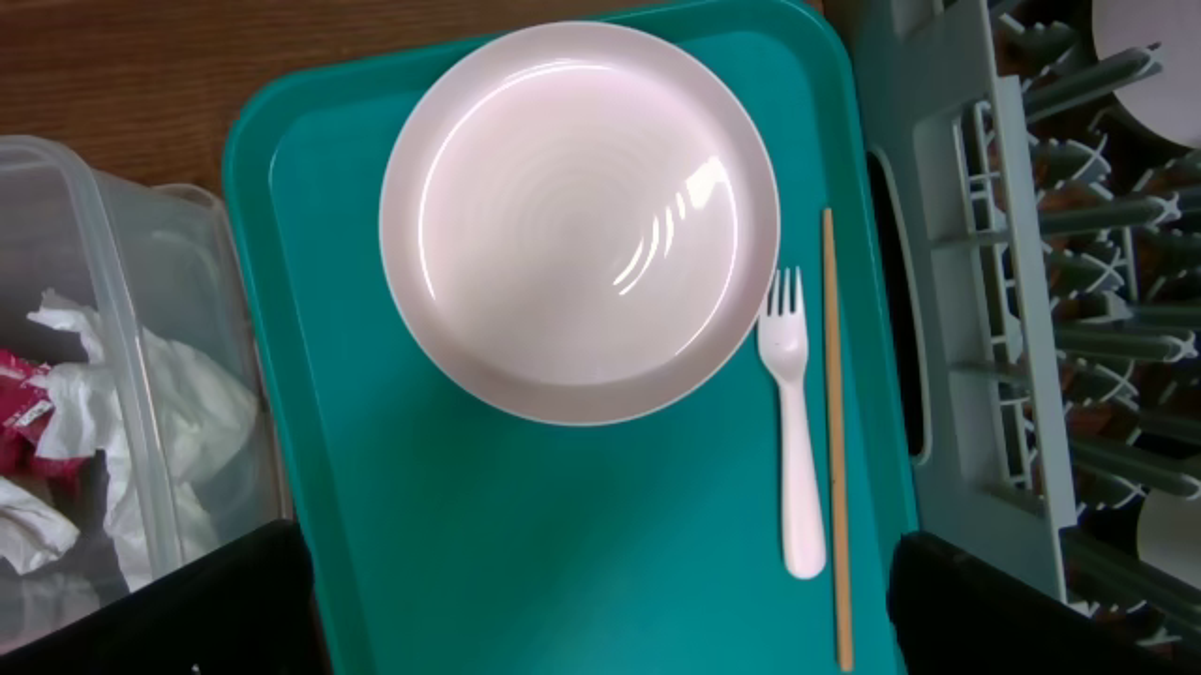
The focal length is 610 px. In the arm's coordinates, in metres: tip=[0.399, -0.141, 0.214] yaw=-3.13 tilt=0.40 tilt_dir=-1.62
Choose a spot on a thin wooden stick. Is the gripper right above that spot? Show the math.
Thin wooden stick: pixel (834, 432)
Where the gripper would land: (590, 381)
Error right in the image ≈ 0.126 m
Error up in the image ≈ -0.026 m
Image right, in the arm's axes = (cos(yaw), sin(yaw)) = (cos(-3.13), sin(-3.13)) = (-1.000, -0.012)
Image up, in the arm's axes = (-sin(yaw), cos(yaw)) = (0.012, -1.000)
Move = error right × image right + error up × image up = 0.126 × (-1.000, -0.012) + (-0.026) × (0.012, -1.000) = (-0.126, 0.024) m
New position = tip + move = (0.399, -0.141) + (-0.126, 0.024) = (0.273, -0.117) m
Length of the move = √((-0.126)² + 0.024²) = 0.128 m
Lined up (within 0.02 m)? 0.128 ≥ 0.02, so no
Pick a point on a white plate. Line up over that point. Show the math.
White plate: pixel (577, 214)
Where the gripper would land: (590, 381)
Error right in the image ≈ -0.007 m
Error up in the image ≈ 0.083 m
Image right, in the arm's axes = (cos(yaw), sin(yaw)) = (cos(-3.13), sin(-3.13)) = (-1.000, -0.012)
Image up, in the arm's axes = (-sin(yaw), cos(yaw)) = (0.012, -1.000)
Move = error right × image right + error up × image up = -0.007 × (-1.000, -0.012) + 0.083 × (0.012, -1.000) = (0.008, -0.083) m
New position = tip + move = (0.399, -0.141) + (0.008, -0.083) = (0.407, -0.224) m
Length of the move = √(0.008² + (-0.083)²) = 0.083 m
Lined up already (within 0.02 m)? 0.083 ≥ 0.02, so no
